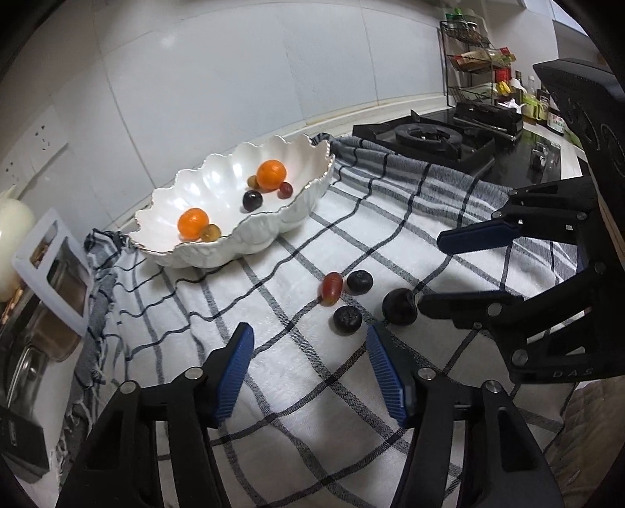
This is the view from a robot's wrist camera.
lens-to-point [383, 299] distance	17.6 centimetres
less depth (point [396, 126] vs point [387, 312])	point [387, 312]
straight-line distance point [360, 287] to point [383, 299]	2.6 centimetres
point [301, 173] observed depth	33.8 centimetres
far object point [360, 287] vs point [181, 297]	point [181, 297]
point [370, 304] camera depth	19.2 centimetres
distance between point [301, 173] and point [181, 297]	23.7 centimetres
